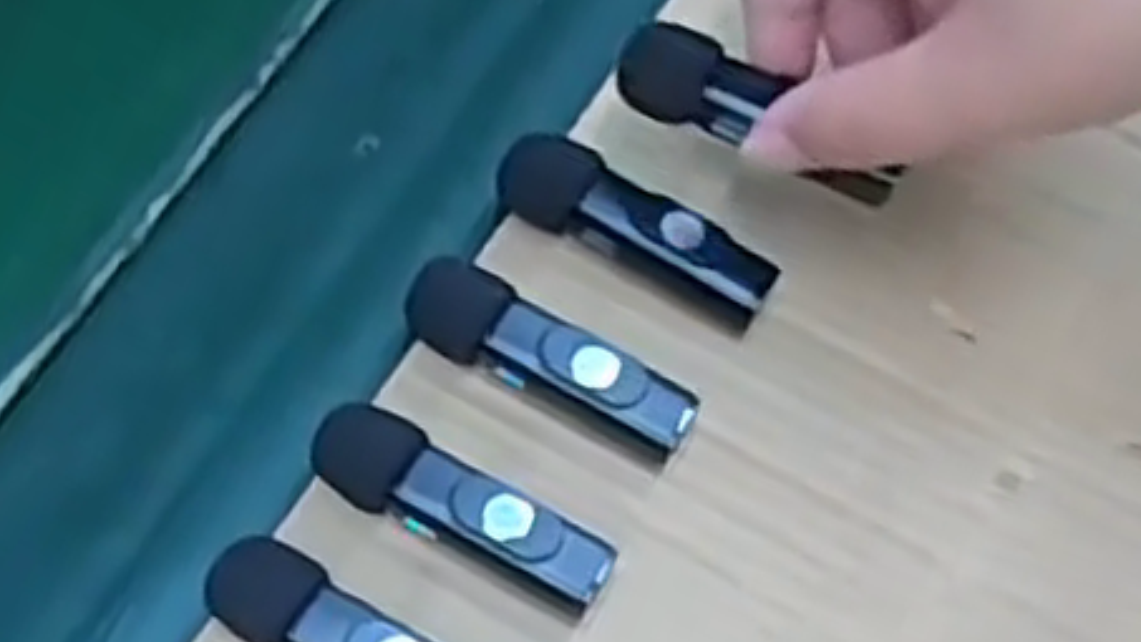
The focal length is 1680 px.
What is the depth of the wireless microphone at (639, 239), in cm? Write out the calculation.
Edge pixels: (500, 161), (770, 293)
Actual span across the view ≈ 6.5 cm
Span in pixels = √((770 − 500)² + (293 − 161)²) = 301 px
Depth = focal length × actual span / span in pixels = 1680 × 6.5 / 301 = 36.3 cm
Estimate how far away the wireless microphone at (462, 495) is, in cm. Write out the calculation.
Edge pixels: (319, 426), (603, 588)
Actual span across the view ≈ 6.6 cm
Span in pixels = √((603 − 319)² + (588 − 426)²) = 327 px
Depth = focal length × actual span / span in pixels = 1680 × 6.6 / 327 = 33.9 cm
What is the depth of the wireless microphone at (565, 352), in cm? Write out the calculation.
Edge pixels: (410, 287), (693, 428)
Actual span across the view ≈ 6.6 cm
Span in pixels = √((693 − 410)² + (428 − 287)²) = 316 px
Depth = focal length × actual span / span in pixels = 1680 × 6.6 / 316 = 35.1 cm
